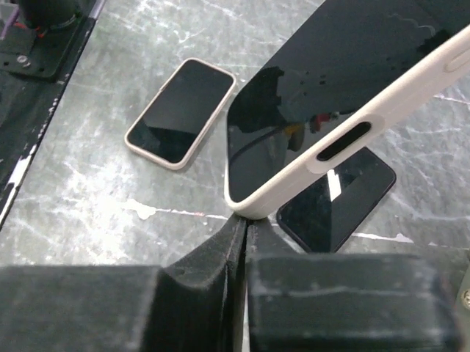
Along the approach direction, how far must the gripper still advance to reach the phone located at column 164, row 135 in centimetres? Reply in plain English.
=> Something like 18.6 cm.
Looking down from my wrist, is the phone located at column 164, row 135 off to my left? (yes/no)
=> Yes
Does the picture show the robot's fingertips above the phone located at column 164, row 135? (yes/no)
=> No.
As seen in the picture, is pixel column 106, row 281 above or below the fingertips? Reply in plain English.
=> In the picture, pixel column 106, row 281 is below the fingertips.
